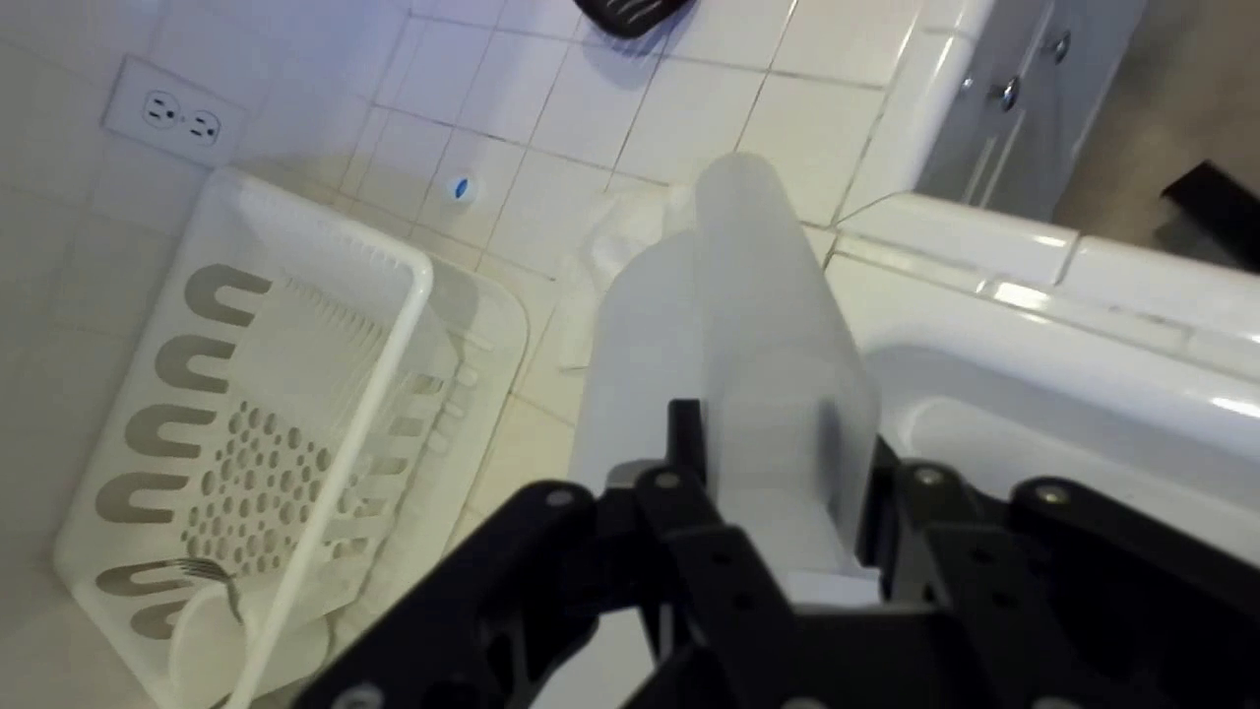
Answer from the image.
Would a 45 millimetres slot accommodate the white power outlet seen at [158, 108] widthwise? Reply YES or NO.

NO

